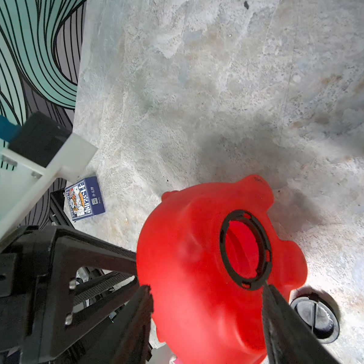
Query: Lateral offset direction of the blue card box at <84, 197> relative to the TCP: left or right? Return JSON.
Result: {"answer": "left"}
Query: tool tip to the black round disc at <315, 318>, in tool frame
(Unit: centimeters) Return JSON. Use signs: + is right and down and forward.
Result: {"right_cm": 9.0, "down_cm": 7.9, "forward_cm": 3.9}
Query: Along the viewing direction, how far away is the blue card box at <84, 197>? (Unit: centimeters) Return JSON.
Result: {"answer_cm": 34.6}
